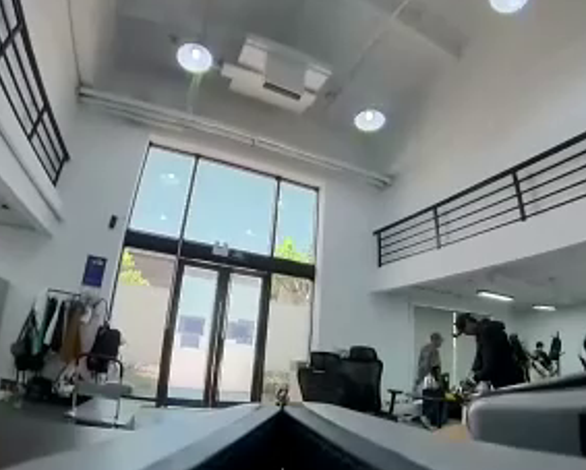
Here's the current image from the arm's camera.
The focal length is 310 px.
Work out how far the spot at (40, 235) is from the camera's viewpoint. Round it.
4.0 m

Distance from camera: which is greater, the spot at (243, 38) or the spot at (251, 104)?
The spot at (251, 104)

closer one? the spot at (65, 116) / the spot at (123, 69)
The spot at (65, 116)

